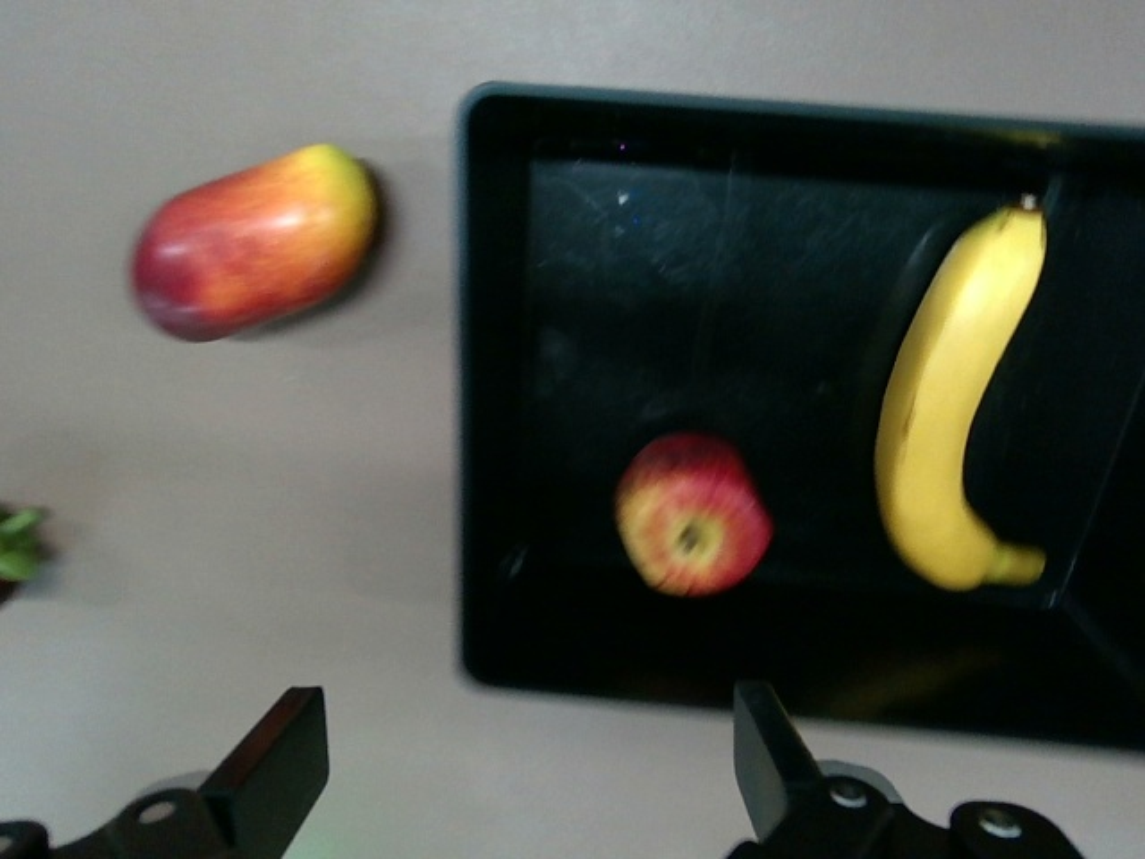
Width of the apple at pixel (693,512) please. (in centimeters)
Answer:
6.4 cm.
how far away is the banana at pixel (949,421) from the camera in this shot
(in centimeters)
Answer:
31.4 cm.
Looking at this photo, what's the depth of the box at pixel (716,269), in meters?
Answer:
0.330 m.
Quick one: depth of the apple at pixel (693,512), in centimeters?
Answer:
30.7 cm.
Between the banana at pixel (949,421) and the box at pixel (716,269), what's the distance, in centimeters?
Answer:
12.7 cm.
